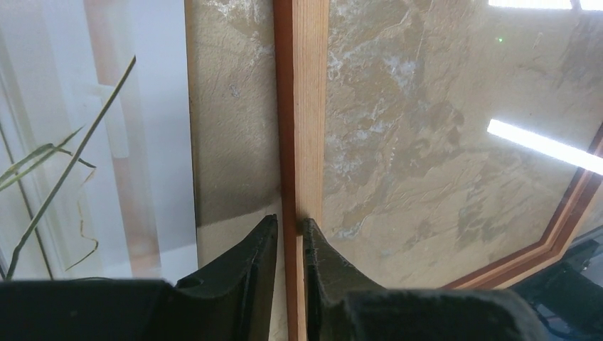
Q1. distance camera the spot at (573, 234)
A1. 0.358 m.

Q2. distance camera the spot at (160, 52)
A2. 0.102 m.

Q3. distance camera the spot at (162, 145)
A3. 0.117 m.

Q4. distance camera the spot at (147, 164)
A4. 0.118 m.

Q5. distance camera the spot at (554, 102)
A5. 0.228 m.

